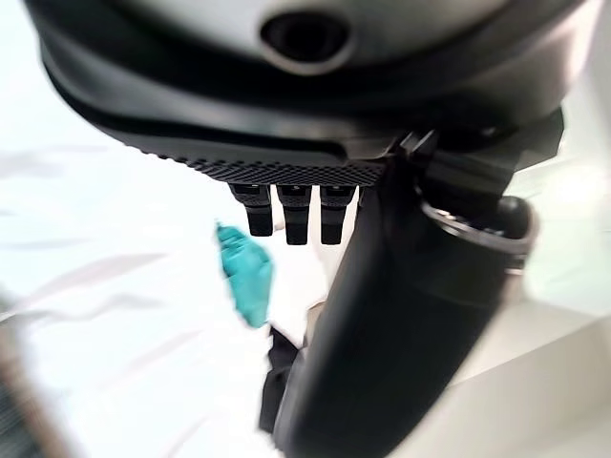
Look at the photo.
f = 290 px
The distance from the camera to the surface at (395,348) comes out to 67 millimeters.
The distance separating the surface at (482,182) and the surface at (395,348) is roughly 40 millimeters.
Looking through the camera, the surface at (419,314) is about 62 millimeters away.
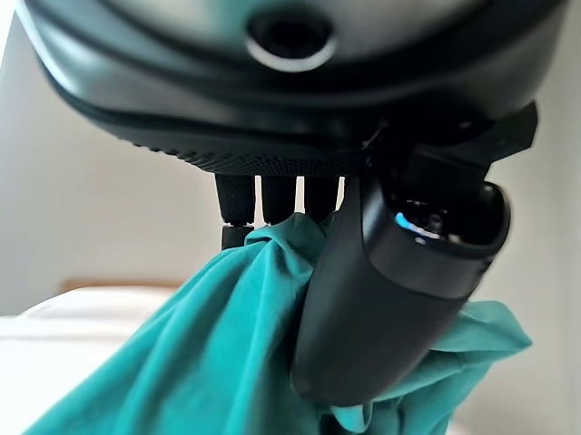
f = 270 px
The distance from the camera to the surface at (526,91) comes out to 49 millimeters.
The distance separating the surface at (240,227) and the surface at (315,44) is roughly 106 millimeters.
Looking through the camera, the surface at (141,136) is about 59 millimeters away.
